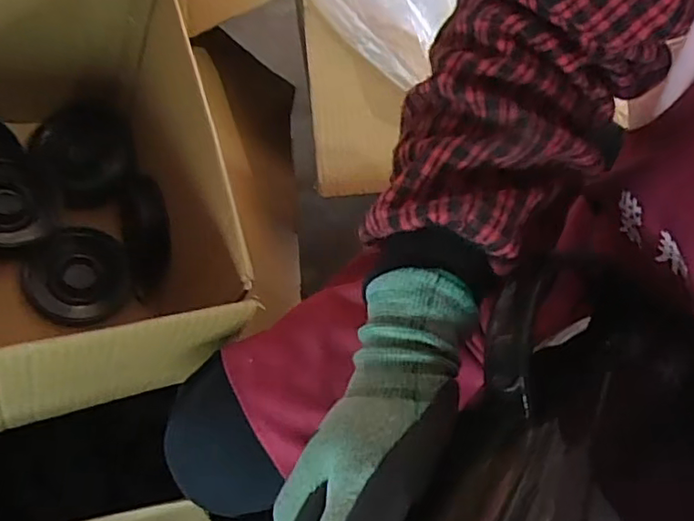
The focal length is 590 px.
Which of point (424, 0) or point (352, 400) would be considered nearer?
point (352, 400)

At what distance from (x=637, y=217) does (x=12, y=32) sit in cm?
70.5

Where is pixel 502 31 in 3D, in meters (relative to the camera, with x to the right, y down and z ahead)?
(0.078, -0.114, 0.297)

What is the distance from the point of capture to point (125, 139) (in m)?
0.810

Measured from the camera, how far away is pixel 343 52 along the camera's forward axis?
62.0 cm

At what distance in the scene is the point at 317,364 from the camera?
0.447m

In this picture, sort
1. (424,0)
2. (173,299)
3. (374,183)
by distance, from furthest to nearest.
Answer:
(173,299) → (374,183) → (424,0)

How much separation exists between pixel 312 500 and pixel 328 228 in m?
1.110

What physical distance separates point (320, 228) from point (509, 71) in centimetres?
104.6

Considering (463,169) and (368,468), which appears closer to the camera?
(368,468)

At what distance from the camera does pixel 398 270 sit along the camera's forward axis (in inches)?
10.57

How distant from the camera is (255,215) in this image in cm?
75.9

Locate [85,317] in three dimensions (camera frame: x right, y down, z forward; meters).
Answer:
(-0.320, 0.070, 0.727)

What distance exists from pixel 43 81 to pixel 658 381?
768 mm

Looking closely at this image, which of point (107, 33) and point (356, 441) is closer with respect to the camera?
point (356, 441)

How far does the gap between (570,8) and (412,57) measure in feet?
1.156

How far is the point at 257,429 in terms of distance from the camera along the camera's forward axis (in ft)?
1.406

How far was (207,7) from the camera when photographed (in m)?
0.684

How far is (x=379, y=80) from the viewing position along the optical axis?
0.629m

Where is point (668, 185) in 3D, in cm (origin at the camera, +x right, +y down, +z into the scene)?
(14.6, -3.4, 27.1)

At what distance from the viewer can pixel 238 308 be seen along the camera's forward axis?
47.3 centimetres

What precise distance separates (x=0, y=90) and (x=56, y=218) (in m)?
0.186

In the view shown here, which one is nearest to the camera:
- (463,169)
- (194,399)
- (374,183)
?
(463,169)
